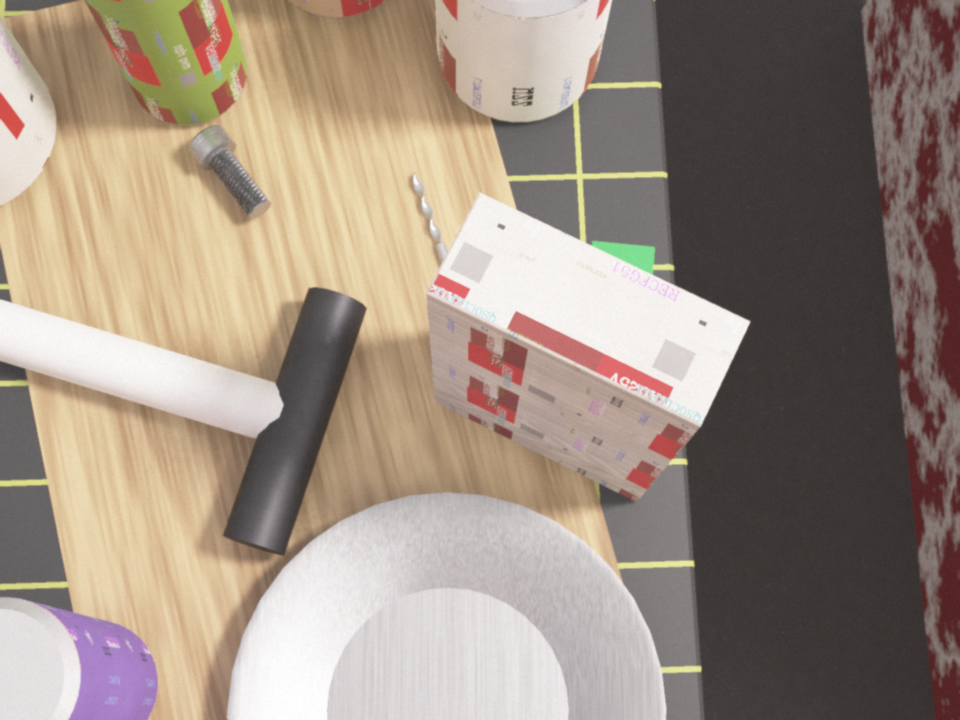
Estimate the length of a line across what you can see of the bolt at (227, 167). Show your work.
Real size ~ 4.5 cm
Endpoints: (200, 131), (262, 214)
Size in pixels = sqrt((262 - 200)**2 + (214 - 131)**2) = 104 px
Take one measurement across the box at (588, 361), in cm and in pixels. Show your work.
Real size ~ 9.6 cm
Endpoints: (430, 286), (704, 417)
Size in pixels = sqrt((704 - 430)**2 + (417 - 286)**2) = 304 px
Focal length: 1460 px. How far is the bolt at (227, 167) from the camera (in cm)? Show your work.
Distance from the camera = focal length * real size / size in pixels = 1460 * 4.5 / 104 = 63.2 cm
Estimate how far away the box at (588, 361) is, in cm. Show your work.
Distance from the camera = focal length * real size / size in pixels = 1460 * 9.6 / 304 = 46.1 cm
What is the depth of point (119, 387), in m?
0.608
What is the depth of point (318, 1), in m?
0.652
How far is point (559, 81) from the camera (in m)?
0.621
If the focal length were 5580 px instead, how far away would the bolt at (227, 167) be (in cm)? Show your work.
Distance from the camera = focal length * real size / size in pixels = 5580 * 4.5 / 104 = 241.4 cm
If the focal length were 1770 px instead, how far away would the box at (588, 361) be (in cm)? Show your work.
Distance from the camera = focal length * real size / size in pixels = 1770 * 9.6 / 304 = 55.9 cm
